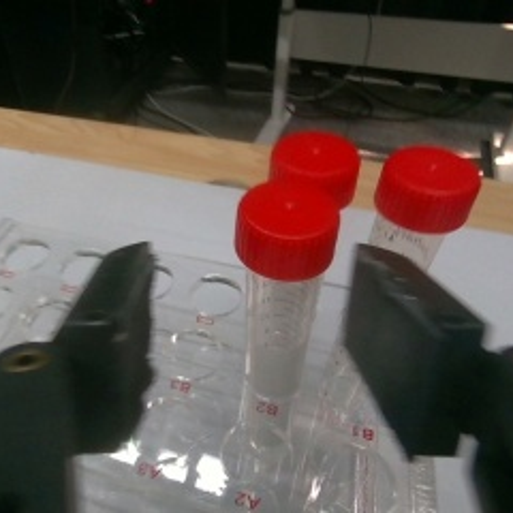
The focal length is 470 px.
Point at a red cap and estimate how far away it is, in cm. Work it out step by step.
Position in the image: (430, 182)
Endpoints: (381, 174), (470, 203)
Span in pixels = √((470 - 381)² + (203 - 174)²) = 94 px
Actual span ≈ 2.0 cm
Depth = focal length · actual span / span in pixels = 470 · 2.0 / 94 = 10.0 cm
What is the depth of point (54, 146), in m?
0.41
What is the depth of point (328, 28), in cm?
144.2
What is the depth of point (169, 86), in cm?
197.3
